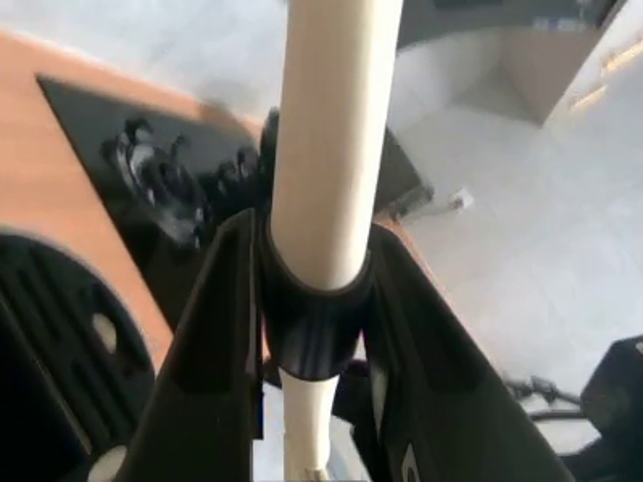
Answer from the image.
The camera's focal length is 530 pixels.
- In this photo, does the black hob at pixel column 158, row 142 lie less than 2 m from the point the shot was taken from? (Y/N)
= Y
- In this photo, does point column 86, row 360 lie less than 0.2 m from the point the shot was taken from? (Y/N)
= N
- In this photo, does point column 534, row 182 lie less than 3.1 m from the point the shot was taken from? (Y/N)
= Y
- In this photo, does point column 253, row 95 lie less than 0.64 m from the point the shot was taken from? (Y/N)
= N
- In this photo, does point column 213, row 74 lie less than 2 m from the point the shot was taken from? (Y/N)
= Y
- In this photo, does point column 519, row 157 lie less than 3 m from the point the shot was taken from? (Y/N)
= Y
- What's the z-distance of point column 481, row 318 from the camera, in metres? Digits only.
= 2.21
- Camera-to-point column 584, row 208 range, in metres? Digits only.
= 2.13
